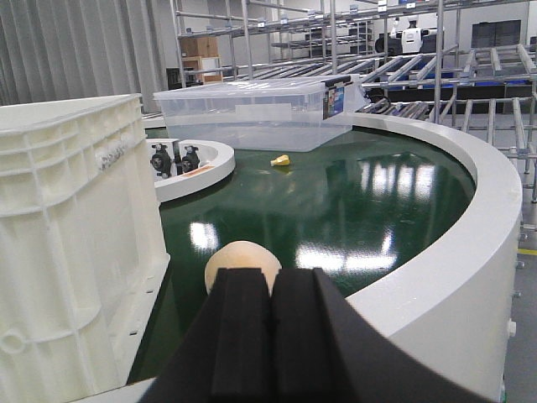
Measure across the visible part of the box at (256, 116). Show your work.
Real size ≈ 66.0 cm
Edges: (165, 122), (354, 111)
Size in the image = √((354 − 165)² + (122 − 111)²) = 189 px
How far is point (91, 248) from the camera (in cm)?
35.8
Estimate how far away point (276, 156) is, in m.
1.157
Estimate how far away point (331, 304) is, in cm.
9.6
